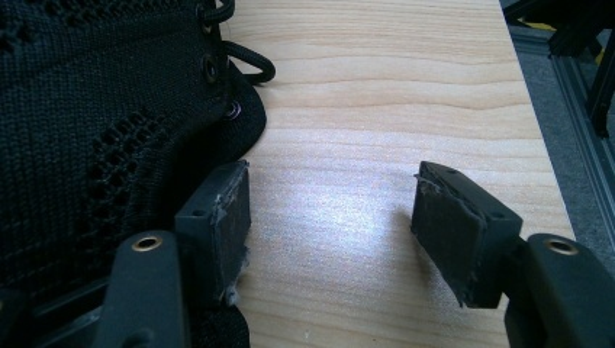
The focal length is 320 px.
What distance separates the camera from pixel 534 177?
0.396 feet

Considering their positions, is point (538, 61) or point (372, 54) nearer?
point (372, 54)

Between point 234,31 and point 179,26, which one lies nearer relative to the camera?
point 179,26

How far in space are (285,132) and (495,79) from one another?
0.327 feet

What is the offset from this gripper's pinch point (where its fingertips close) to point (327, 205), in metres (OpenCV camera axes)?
(-0.001, 0.005, 0.005)

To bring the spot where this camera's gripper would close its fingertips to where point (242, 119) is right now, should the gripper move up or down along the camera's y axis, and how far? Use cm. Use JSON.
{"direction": "up", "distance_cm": 2.8}

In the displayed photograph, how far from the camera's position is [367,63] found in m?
0.148

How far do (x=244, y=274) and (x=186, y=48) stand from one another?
75 mm

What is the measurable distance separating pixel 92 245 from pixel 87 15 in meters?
0.050

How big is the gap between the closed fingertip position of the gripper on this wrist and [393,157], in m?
0.032

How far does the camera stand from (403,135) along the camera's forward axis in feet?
0.428

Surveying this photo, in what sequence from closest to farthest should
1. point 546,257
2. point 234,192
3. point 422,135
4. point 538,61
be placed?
point 546,257 → point 234,192 → point 422,135 → point 538,61

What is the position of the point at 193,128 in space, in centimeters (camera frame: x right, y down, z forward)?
(-3.2, -1.3, 9.0)

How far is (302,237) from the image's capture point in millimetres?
112

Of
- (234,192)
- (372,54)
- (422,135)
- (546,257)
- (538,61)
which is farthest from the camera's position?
(538,61)

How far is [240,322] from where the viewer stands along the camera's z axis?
8.7 centimetres

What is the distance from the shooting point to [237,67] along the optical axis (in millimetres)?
137

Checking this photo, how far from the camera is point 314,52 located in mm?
151

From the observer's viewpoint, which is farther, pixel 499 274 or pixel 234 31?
pixel 234 31

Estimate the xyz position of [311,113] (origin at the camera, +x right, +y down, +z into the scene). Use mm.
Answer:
(2, -26, 135)

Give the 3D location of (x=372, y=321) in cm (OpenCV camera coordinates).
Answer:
(2.1, 4.7, 10.0)

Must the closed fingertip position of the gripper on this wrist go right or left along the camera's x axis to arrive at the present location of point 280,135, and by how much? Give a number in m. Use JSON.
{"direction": "left", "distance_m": 0.020}

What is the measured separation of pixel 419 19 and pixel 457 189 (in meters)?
0.121

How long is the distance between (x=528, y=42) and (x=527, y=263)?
128.9 centimetres

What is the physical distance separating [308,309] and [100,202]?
6.8cm

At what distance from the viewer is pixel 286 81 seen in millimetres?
143

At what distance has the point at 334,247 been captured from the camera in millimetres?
110
